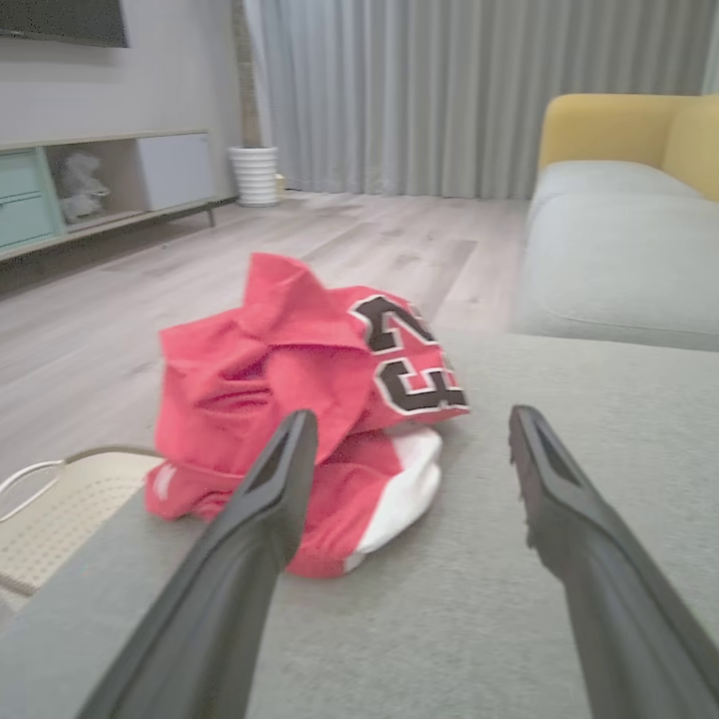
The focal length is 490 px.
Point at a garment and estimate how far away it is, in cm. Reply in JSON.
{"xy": [323, 351], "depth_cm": 27.7}
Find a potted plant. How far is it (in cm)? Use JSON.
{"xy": [252, 156], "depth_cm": 319.7}
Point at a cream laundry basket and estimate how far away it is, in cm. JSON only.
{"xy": [21, 542], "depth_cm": 62.3}
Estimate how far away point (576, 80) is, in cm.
323.9
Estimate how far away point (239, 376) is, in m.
0.27
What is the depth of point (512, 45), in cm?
323.4
